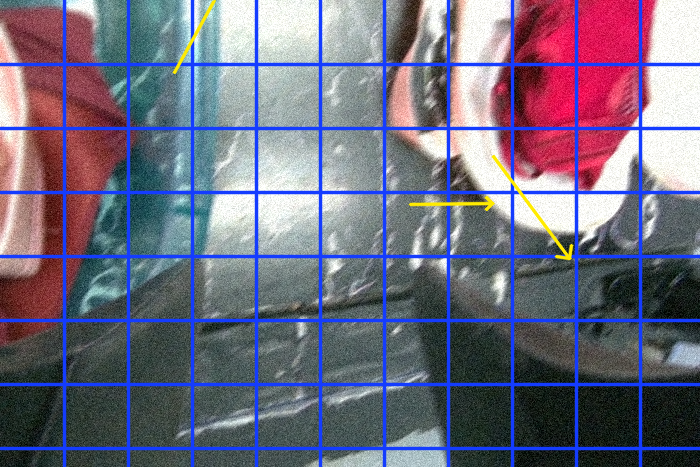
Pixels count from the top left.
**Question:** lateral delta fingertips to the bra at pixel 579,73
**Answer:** Right: 173 millimetres

